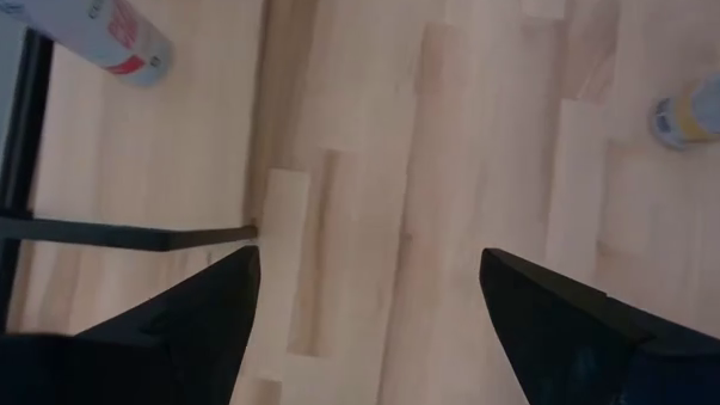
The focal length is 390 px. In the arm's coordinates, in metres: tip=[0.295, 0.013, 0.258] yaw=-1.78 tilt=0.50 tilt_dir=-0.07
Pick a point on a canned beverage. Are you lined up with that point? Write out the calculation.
Canned beverage: at (688, 124)
Going straight down, the gripper lands at: (376, 261)
Error right in the picture ≈ 0.269 m
Error up in the picture ≈ 0.116 m
Picture right, in the arm's axes = (cos(yaw), sin(yaw)) = (cos(-1.78), sin(-1.78)) = (-0.208, -0.978)
Picture up, in the arm's axes = (-sin(yaw), cos(yaw)) = (0.978, -0.208)
Move = error right × picture right + error up × picture up = 0.269 × (-0.208, -0.978) + 0.116 × (0.978, -0.208) = (0.057, -0.287) m
Goal = tip + move = (0.295, 0.013) + (0.057, -0.287) = (0.352, -0.274) m
Length of the move = √(0.057² + (-0.287)²) = 0.293 m
Lined up (within 0.02 m)? 0.293 ≥ 0.02, so no
